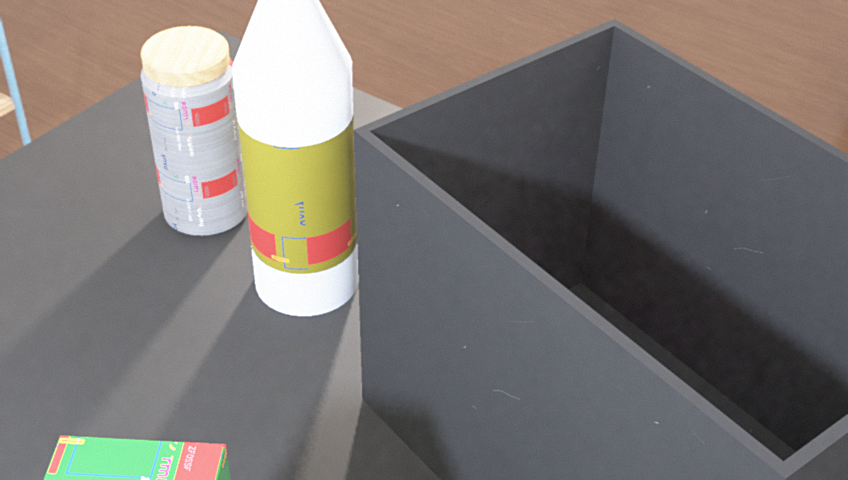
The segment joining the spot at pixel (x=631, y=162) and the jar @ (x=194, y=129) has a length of 30.8 centimetres.
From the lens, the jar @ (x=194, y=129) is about 85.8 centimetres away.
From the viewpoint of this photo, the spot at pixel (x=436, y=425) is 72.7 centimetres away.
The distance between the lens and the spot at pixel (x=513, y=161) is 75.8 centimetres.
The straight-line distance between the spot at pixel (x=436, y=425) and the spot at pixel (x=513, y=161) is 17.1 centimetres.
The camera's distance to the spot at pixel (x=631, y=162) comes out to 78.8 centimetres.
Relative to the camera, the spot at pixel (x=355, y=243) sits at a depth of 85.9 centimetres.
